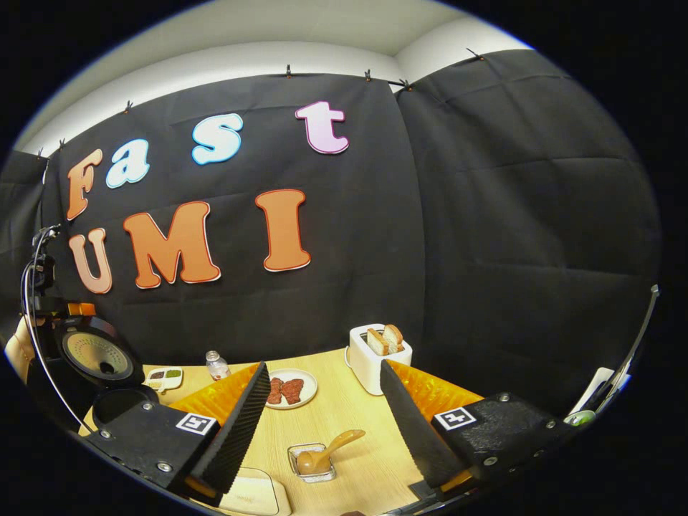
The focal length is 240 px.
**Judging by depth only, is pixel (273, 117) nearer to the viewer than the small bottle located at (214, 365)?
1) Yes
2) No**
2

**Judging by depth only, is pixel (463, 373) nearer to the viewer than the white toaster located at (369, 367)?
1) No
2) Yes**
1

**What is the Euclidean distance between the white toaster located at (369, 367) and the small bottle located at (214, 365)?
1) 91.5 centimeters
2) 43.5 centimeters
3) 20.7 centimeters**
2

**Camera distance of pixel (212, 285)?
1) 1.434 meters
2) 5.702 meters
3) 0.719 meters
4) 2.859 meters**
3

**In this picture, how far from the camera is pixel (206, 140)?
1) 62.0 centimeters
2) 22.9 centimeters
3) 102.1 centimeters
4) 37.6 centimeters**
1

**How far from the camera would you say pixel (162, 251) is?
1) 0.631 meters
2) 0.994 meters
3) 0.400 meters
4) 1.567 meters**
1

